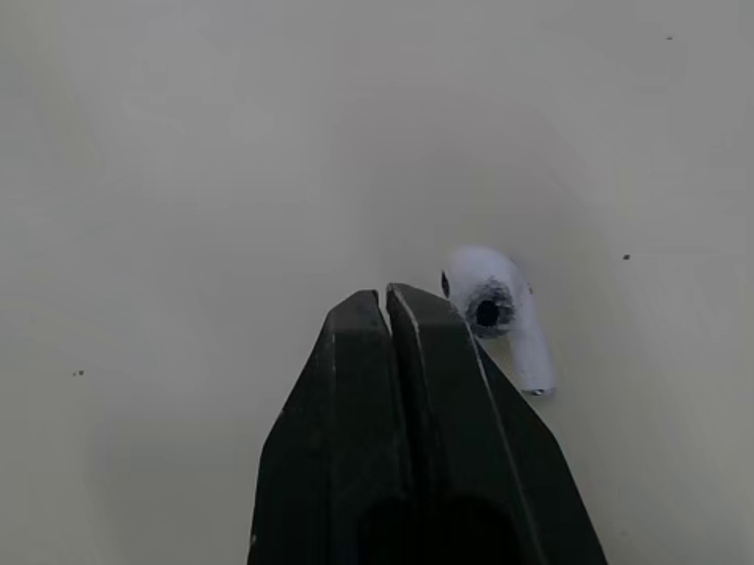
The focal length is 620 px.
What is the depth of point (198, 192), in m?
0.115
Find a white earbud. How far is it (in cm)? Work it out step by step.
Pixel: (485, 287)
Edge pixels: (458, 249), (555, 386)
Size in the image = √((555 - 458)² + (386 - 249)²) = 168 px
Physical size ≈ 2.9 cm
Distance = focal length · physical size / size in the image = 620 · 2.9 / 168 = 10.7 cm
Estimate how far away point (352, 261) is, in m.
0.113
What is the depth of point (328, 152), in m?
0.116
